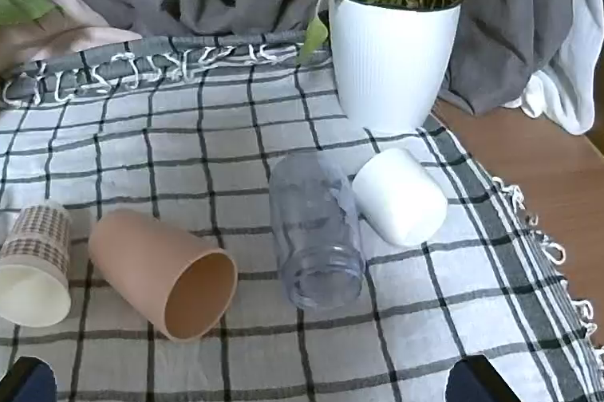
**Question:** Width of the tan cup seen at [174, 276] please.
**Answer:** approx. 6.7cm

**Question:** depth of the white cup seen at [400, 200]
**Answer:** approx. 38.3cm

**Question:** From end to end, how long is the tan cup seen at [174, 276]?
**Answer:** approx. 12.1cm

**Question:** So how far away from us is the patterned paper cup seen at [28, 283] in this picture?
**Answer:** approx. 35.5cm

